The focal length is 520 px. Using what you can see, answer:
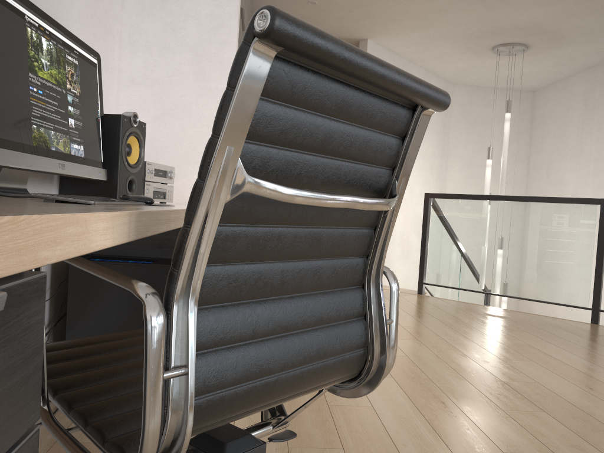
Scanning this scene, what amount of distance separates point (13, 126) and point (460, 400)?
6.35 ft

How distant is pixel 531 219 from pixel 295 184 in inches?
167

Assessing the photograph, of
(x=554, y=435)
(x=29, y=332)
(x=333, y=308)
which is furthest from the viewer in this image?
(x=554, y=435)

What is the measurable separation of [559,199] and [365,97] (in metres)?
4.09

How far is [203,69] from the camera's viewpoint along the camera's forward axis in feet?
9.07

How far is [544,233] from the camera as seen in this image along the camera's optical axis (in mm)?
4442

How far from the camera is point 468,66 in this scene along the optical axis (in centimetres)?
664

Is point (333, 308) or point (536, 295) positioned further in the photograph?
point (536, 295)

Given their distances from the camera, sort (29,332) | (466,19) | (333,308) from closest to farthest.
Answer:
1. (29,332)
2. (333,308)
3. (466,19)

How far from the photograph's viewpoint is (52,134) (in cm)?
152

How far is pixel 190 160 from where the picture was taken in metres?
2.78

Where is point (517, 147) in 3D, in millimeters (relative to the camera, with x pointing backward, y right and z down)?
(-7669, 3161, -1155)

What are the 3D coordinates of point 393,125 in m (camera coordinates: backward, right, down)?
(-0.89, 0.16, -0.17)

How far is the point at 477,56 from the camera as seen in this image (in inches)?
244

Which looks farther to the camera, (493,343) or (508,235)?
(508,235)

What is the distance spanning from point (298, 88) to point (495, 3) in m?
4.68

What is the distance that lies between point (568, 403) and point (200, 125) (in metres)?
2.19

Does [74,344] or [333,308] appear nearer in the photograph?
[333,308]

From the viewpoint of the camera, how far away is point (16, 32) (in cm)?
135

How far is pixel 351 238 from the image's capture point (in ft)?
3.06

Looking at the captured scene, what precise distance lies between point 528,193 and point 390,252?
8.57 feet

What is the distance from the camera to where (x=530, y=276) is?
4508mm

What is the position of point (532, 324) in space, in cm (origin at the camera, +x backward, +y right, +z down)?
(-400, 176, 75)
